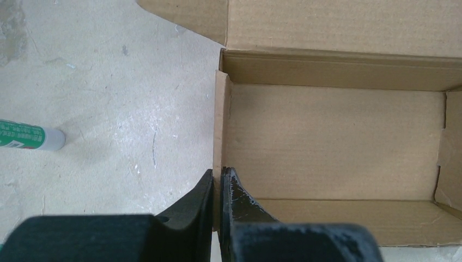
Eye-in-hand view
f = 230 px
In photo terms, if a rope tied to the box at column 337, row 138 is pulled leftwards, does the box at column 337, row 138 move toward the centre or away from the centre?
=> toward the centre
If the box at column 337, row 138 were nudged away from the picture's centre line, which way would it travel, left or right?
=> right
